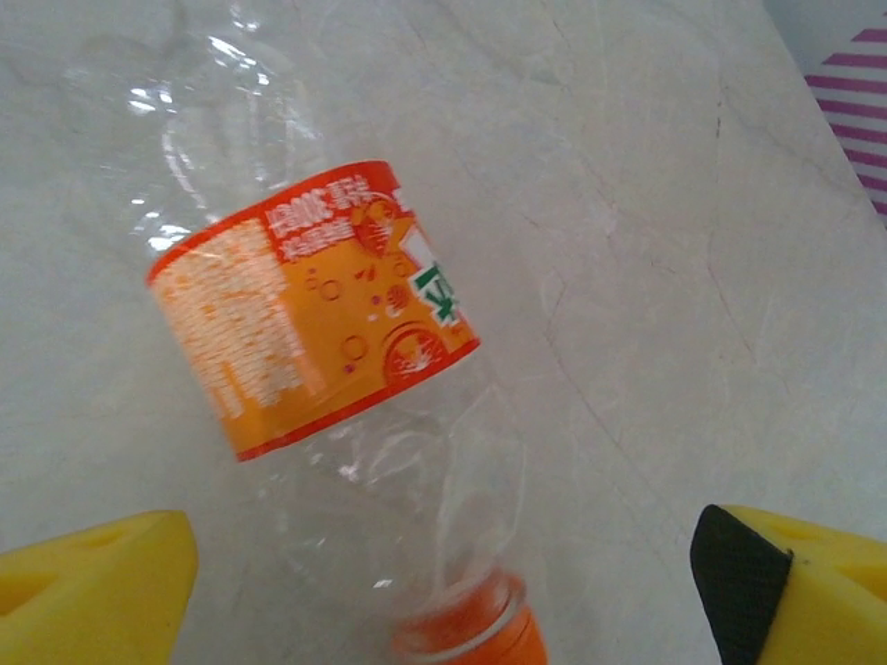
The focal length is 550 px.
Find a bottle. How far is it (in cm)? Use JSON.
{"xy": [297, 280], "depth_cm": 9.4}
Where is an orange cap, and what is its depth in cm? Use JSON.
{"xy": [491, 629], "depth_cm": 10.8}
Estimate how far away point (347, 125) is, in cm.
16.7
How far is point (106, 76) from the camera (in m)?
0.15
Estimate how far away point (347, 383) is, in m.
0.09
